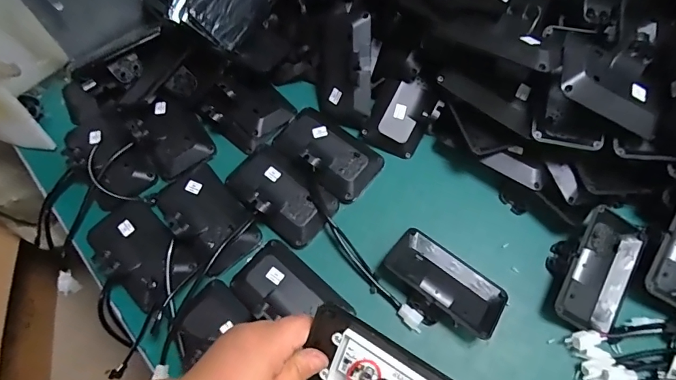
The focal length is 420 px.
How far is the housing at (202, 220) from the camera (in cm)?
58.5
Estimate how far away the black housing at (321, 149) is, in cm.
62.6
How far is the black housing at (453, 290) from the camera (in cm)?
55.2
